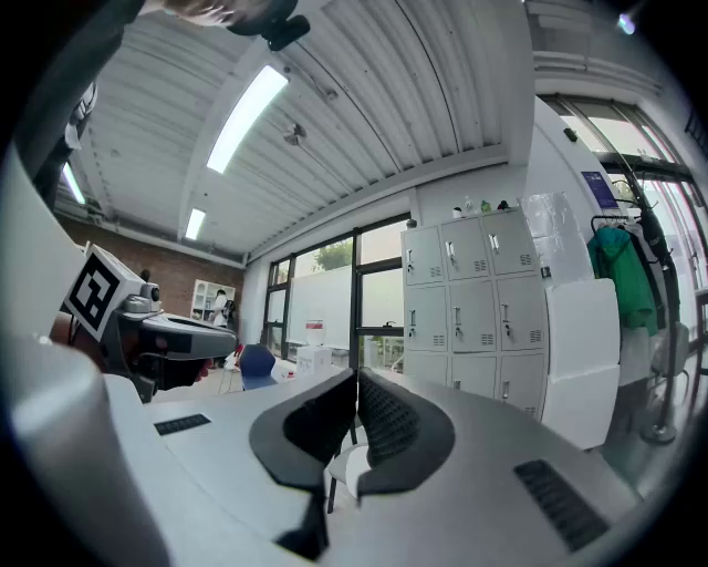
When point <363, 193> and point <259, 241> are compared by distance to the camera, the closer is point <363, 193>.
The distance from the camera to point <341, 189> comes out to 2.35 m.
Of point <291, 286> and point <276, 374>, the camera is closer to point <276, 374>.
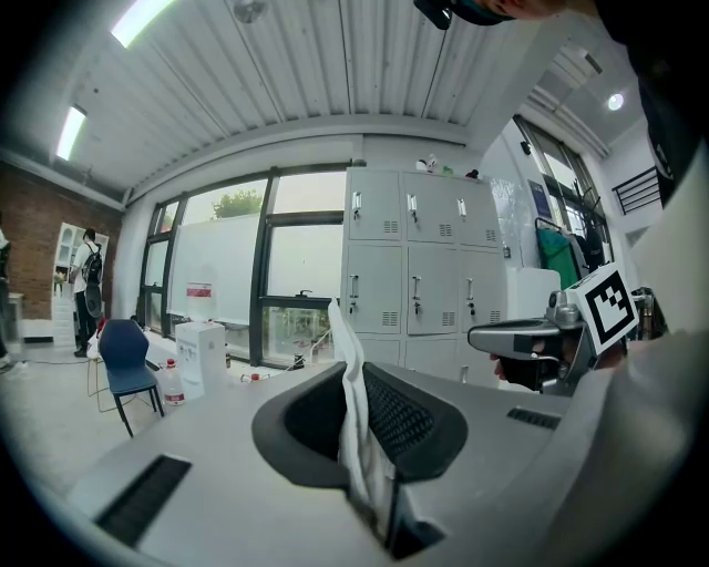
When point <234, 197> and point <430, 233> are compared by distance to the camera, the closer is point <430, 233>.
The distance from the camera to point <330, 160> comes out to 1.74 m.
Of point <223, 178> and point <376, 124>, the camera is closer to point <376, 124>.
